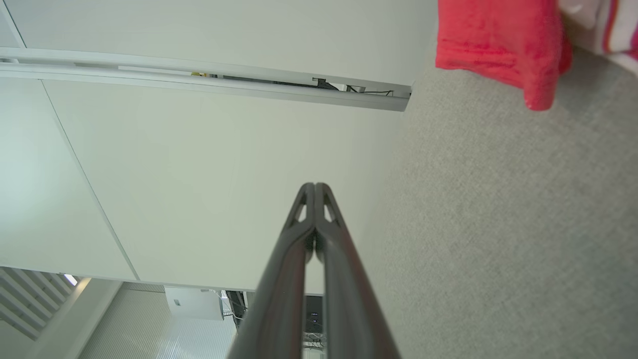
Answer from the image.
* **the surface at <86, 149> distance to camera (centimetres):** 74.8
